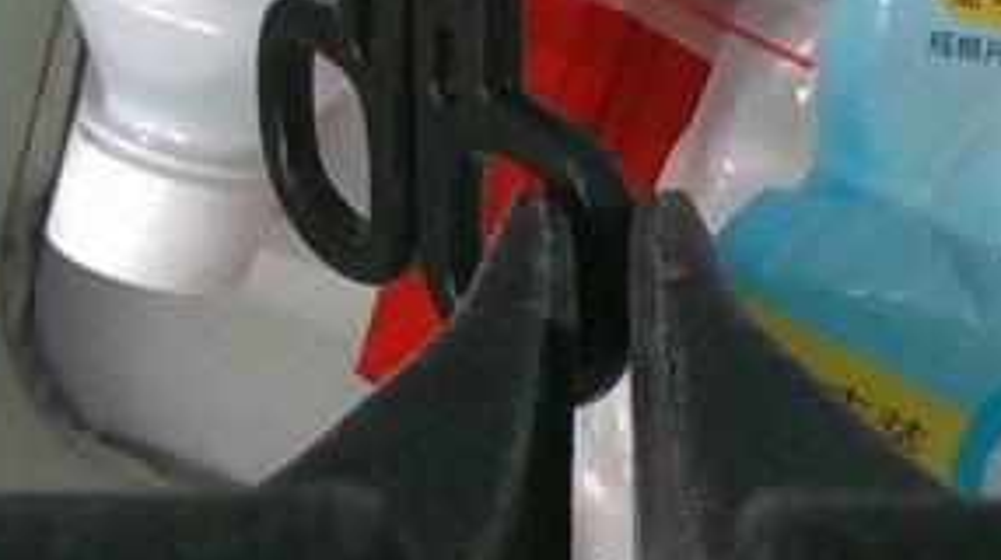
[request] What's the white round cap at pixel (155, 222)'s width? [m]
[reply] approx. 0.016 m
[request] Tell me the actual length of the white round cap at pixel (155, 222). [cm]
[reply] approx. 2.8 cm
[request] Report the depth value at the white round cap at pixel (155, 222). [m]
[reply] approx. 0.201 m
